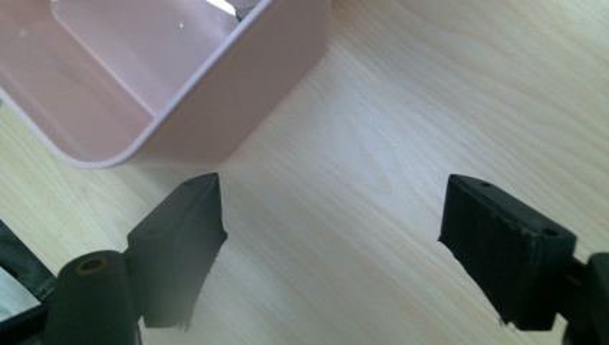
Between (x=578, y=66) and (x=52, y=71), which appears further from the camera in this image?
(x=578, y=66)

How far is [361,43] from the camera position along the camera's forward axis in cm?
24.6

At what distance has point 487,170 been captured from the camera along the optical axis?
0.238m

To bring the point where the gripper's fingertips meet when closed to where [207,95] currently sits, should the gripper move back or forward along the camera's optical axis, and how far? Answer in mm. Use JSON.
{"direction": "forward", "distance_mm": 27}

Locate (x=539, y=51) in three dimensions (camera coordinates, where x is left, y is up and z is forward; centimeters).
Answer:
(-17.9, 9.2, 23.5)

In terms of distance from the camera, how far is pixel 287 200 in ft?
0.820

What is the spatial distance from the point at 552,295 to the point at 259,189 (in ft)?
0.676

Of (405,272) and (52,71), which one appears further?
(405,272)

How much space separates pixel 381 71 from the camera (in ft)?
0.804

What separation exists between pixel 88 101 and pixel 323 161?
0.539ft

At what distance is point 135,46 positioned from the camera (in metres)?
0.256

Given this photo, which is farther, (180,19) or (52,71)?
(180,19)

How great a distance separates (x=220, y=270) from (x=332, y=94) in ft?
0.553

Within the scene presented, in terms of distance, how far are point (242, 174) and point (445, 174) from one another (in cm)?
16.0

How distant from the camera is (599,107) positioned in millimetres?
231

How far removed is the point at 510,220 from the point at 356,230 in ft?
0.586

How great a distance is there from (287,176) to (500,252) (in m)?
0.187

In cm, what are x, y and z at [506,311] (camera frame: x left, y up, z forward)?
(-4.7, -3.3, 7.3)

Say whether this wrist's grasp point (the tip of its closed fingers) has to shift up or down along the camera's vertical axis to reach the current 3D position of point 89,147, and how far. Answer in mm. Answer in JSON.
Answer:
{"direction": "up", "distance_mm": 18}

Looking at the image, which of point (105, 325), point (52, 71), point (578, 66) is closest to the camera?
point (105, 325)

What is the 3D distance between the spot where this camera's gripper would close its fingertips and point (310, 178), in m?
0.136

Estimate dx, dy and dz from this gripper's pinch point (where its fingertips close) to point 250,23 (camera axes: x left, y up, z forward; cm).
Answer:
(2.9, 6.4, 0.8)

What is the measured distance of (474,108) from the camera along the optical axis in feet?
0.784

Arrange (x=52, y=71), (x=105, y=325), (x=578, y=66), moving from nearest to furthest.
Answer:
(x=105, y=325) < (x=52, y=71) < (x=578, y=66)

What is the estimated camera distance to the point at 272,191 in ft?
0.823

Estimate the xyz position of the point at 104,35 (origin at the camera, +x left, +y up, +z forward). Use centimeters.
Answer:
(16.7, 11.4, 25.9)

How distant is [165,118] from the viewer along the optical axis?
0.127 metres
